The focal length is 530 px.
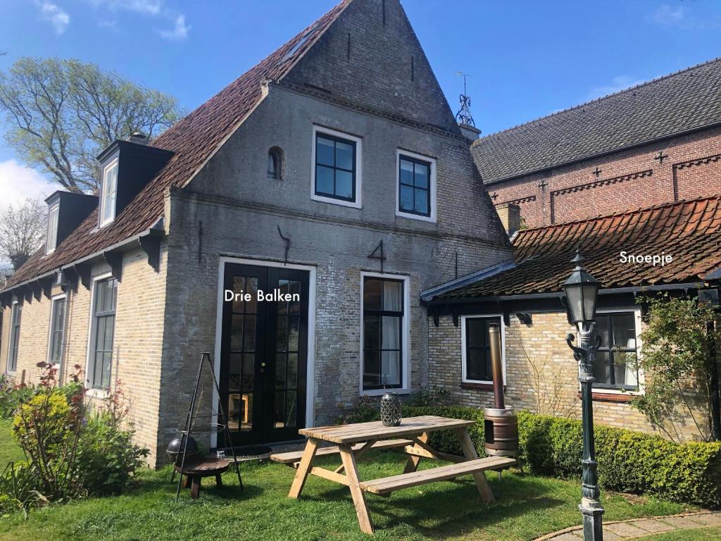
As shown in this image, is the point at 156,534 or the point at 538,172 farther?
the point at 538,172

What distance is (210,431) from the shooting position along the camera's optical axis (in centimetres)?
859

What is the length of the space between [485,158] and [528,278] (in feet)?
73.4

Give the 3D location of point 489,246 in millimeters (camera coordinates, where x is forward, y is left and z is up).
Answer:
(13430, -3266, 596)

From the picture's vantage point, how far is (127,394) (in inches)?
363

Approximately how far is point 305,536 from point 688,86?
84.7 feet

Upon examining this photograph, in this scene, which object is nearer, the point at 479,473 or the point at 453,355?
the point at 479,473

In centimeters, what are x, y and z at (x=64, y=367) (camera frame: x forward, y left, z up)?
(1233, 687, -225)

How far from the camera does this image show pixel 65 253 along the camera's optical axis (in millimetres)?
13477

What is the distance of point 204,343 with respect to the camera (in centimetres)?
871

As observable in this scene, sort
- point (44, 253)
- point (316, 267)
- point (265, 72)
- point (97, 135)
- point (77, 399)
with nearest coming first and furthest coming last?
point (77, 399) < point (316, 267) < point (265, 72) < point (44, 253) < point (97, 135)

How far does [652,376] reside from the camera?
8000 mm

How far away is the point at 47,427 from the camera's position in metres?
6.82

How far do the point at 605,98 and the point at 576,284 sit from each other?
2613 cm

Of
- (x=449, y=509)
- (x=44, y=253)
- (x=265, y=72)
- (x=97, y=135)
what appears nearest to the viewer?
(x=449, y=509)

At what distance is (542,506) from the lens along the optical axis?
6.52 m

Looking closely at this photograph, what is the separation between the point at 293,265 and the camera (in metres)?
9.92

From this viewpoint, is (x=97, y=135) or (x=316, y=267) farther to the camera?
(x=97, y=135)

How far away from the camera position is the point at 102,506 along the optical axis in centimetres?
609

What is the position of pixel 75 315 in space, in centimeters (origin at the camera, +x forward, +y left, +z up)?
(1211, 649, -104)

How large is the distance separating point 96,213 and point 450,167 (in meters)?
9.98

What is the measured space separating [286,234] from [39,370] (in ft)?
30.3

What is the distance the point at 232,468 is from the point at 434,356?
5293mm
